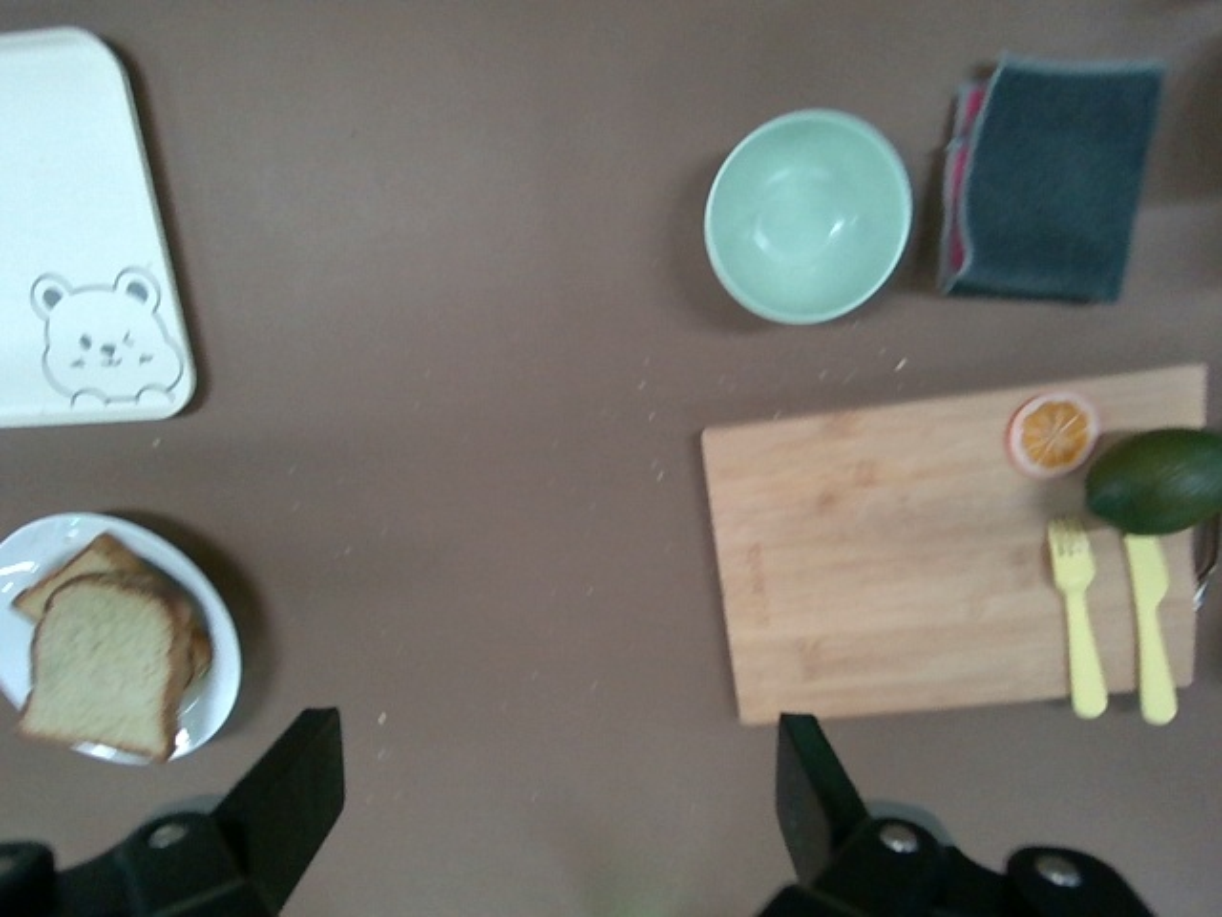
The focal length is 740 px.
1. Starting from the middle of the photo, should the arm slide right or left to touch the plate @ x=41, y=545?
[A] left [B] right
[A] left
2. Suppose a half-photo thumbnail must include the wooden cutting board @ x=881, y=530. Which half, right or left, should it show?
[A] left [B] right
[B] right
